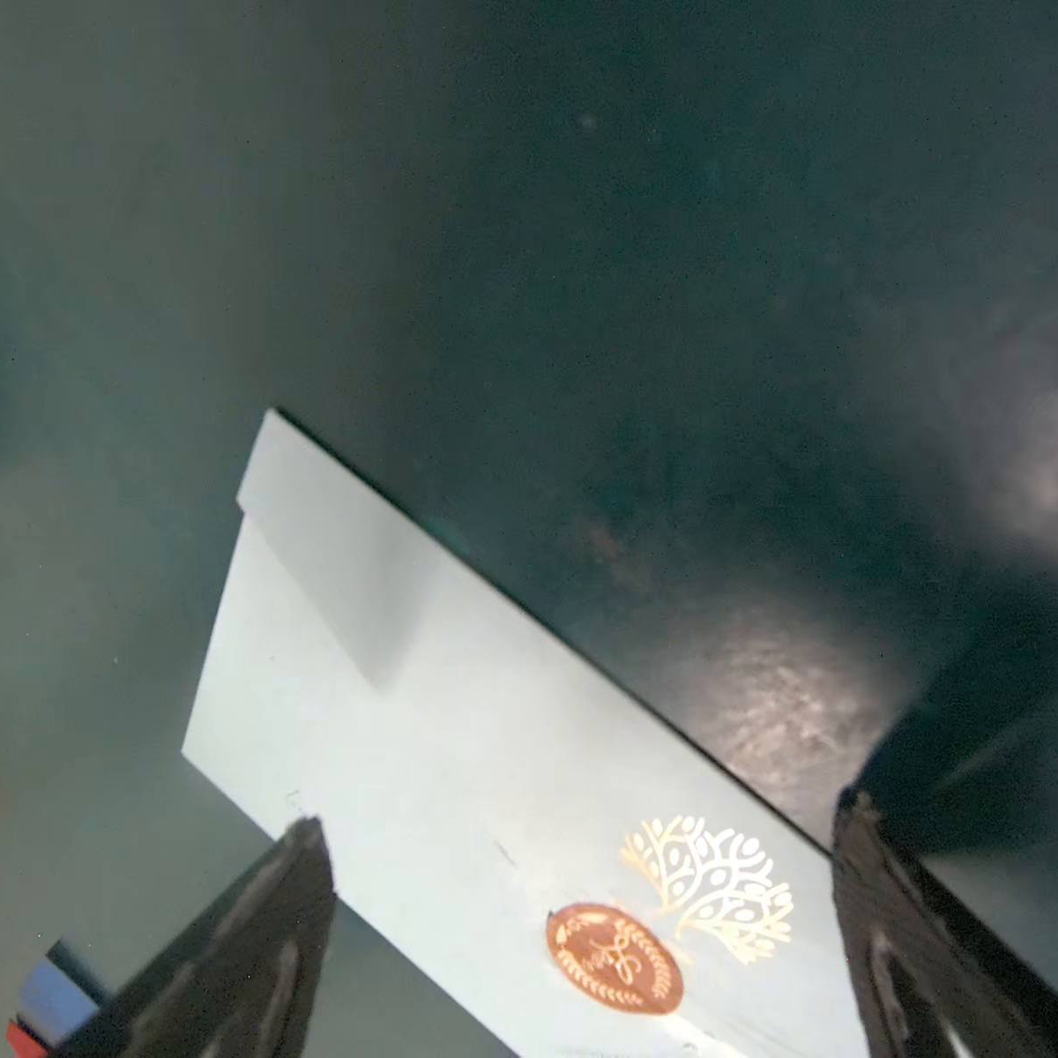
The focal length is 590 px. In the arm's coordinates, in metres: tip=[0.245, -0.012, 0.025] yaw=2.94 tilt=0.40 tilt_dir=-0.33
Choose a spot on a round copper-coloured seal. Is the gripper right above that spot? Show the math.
Round copper-coloured seal: at (610, 957)
Where the gripper would land: (603, 787)
Error right in the image ≈ 0.003 m
Error up in the image ≈ -0.042 m
Image right, in the arm's axes = (cos(yaw), sin(yaw)) = (cos(2.94), sin(2.94)) = (-0.980, 0.200)
Image up, in the arm's axes = (-sin(yaw), cos(yaw)) = (-0.200, -0.980)
Move = error right × image right + error up × image up = 0.003 × (-0.980, 0.200) + (-0.042) × (-0.200, -0.980) = (0.005, 0.042) m
Target = tip + move = (0.245, -0.012) + (0.005, 0.042) = (0.250, 0.030) m
Distance to move = √(0.005² + 0.042²) = 0.042 m
Lined up (within 0.02 m)? 0.042 ≥ 0.02, so no
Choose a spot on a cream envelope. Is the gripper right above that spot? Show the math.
Cream envelope: at (398, 711)
Where the gripper would land: (603, 787)
Error right in the image ≈ -0.046 m
Error up in the image ≈ 0.000 m
Image right, in the arm's axes = (cos(yaw), sin(yaw)) = (cos(2.94), sin(2.94)) = (-0.980, 0.200)
Image up, in the arm's axes = (-sin(yaw), cos(yaw)) = (-0.200, -0.980)
Move = error right × image right + error up × image up = -0.046 × (-0.980, 0.200) + 0.000 × (-0.200, -0.980) = (0.045, -0.009) m
Target = tip + move = (0.245, -0.012) + (0.045, -0.009) = (0.290, -0.021) m
Distance to move = √(0.045² + (-0.009)²) = 0.046 m
Lined up (within 0.02 m)? 0.046 ≥ 0.02, so no
